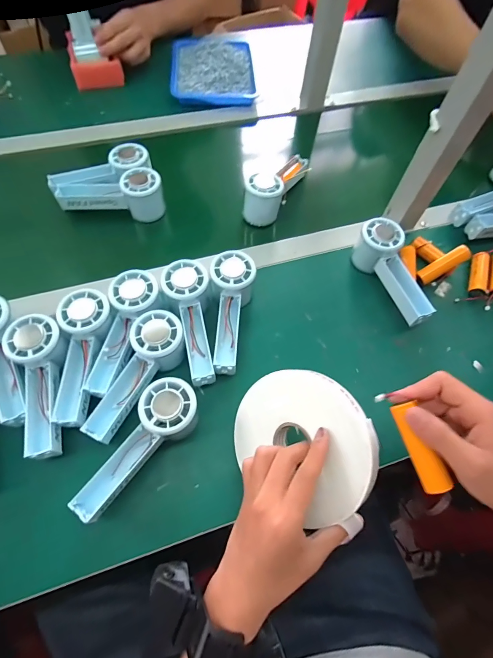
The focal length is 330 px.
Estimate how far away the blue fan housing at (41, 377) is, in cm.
35.9
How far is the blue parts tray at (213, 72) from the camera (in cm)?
69.7
